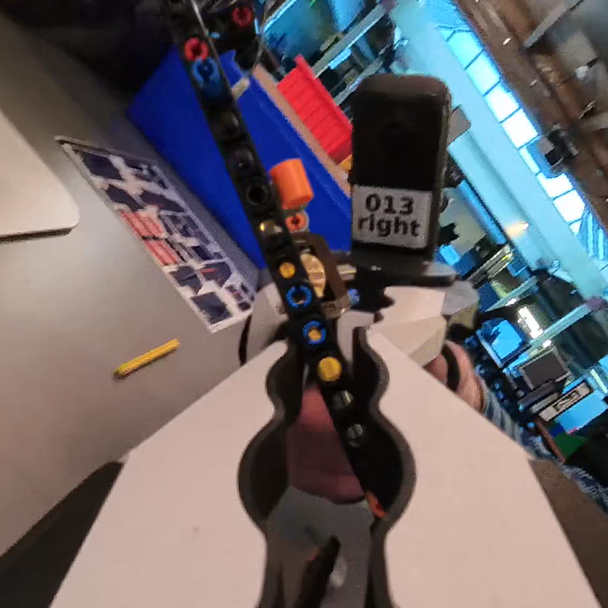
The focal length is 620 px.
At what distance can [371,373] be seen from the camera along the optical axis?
0.385ft

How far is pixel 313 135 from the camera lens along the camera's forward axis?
190.9 centimetres

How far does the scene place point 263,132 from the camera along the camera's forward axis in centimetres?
59.7

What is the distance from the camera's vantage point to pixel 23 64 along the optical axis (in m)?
0.474
